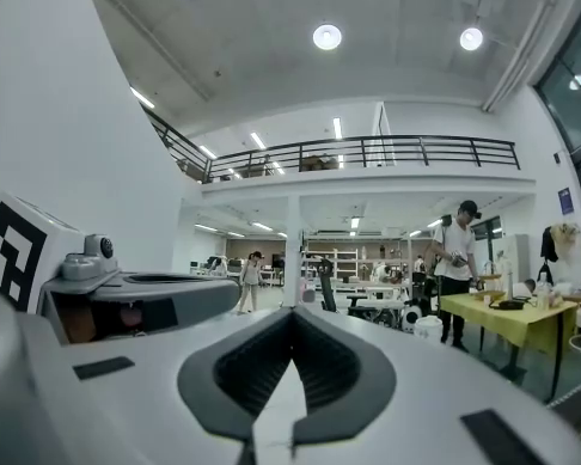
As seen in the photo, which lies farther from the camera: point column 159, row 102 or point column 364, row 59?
Point column 159, row 102 is deeper.
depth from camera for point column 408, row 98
Looks like 324 cm.
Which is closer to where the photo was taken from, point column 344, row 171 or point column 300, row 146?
Point column 344, row 171 is closer to the camera.
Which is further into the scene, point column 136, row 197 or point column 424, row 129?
The more distant is point column 424, row 129.
